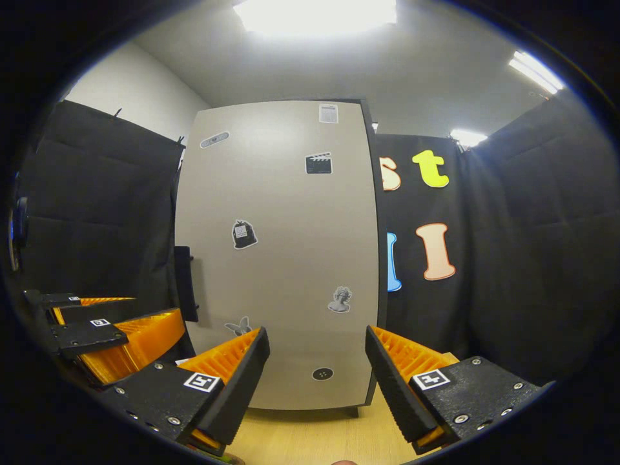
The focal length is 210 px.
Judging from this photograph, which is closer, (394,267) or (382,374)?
(382,374)

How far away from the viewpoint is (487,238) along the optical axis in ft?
2.28

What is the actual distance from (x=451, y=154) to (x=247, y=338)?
1335 millimetres

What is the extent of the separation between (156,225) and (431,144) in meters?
1.55

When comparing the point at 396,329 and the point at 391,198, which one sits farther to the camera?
the point at 391,198

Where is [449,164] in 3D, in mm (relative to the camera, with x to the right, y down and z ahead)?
(782, -443, 917)

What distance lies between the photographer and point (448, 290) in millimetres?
737

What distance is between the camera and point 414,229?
2.747ft

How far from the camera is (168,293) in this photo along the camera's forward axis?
2.357 feet

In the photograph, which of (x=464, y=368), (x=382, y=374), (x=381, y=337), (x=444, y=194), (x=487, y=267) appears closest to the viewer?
(x=464, y=368)

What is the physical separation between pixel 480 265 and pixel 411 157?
0.72m

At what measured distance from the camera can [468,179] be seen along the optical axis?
33.17 inches

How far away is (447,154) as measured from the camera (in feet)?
3.08

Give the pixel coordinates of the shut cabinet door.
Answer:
[279, 258]

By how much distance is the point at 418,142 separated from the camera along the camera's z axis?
98.9cm

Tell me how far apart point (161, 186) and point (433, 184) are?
1.42 m

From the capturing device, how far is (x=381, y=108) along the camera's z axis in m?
1.59

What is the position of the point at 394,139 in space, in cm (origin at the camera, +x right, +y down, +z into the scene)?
(48.3, -61.9, 102.2)
